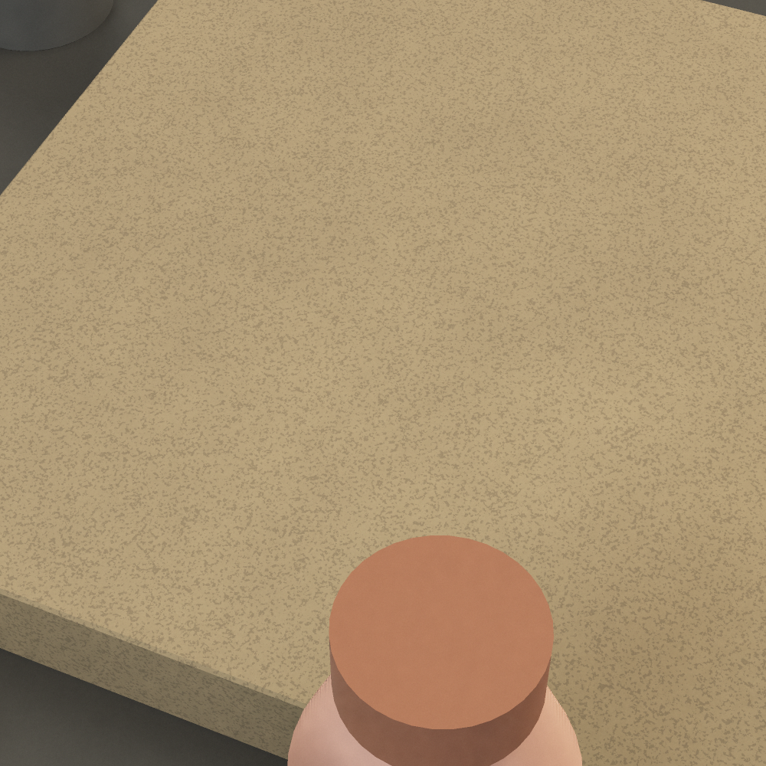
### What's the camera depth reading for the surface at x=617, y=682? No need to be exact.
It's 0.34 m away.

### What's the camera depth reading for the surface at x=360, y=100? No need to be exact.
It's 0.45 m away.

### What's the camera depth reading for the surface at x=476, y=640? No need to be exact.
It's 0.22 m away.

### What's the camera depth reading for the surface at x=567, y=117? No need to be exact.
It's 0.45 m away.

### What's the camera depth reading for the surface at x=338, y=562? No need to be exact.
It's 0.36 m away.

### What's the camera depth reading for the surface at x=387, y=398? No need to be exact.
It's 0.38 m away.

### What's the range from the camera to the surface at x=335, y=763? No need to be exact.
Somewhere near 0.24 m.

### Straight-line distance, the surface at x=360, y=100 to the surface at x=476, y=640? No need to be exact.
I get 0.25 m.

